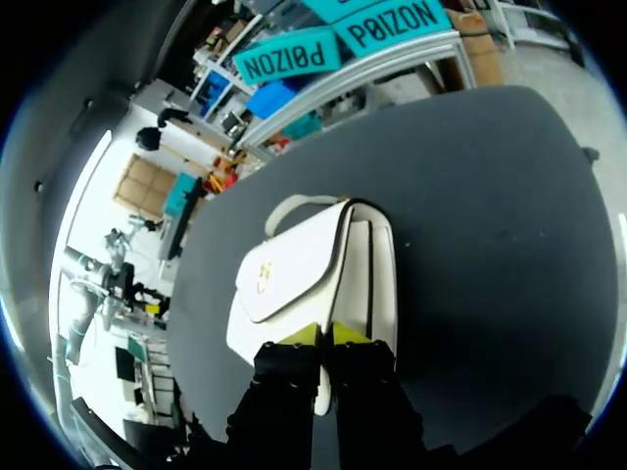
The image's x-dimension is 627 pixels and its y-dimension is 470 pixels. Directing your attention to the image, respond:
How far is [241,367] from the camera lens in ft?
0.89

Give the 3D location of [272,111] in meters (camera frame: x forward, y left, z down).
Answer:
(0.694, 0.206, -0.531)

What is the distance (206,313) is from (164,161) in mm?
3472

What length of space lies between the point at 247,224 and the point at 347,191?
24.7 cm

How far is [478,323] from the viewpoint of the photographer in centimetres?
12.2

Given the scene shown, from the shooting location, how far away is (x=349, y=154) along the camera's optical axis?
29.0 centimetres

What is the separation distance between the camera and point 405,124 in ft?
0.79

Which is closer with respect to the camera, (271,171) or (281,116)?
(271,171)

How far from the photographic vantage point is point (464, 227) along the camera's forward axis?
15.6 centimetres

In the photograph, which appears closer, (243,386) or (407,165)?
(407,165)

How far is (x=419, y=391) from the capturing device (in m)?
0.13

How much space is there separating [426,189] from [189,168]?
375.3 centimetres

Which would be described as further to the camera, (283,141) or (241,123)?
(283,141)

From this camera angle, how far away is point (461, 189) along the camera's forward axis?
0.547 ft

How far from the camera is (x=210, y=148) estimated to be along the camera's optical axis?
300.9 cm

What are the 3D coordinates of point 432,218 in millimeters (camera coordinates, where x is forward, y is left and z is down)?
(180, -104, -24)

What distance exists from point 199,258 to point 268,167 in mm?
371

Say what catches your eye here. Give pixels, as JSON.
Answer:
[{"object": "white bag", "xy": [293, 285]}]
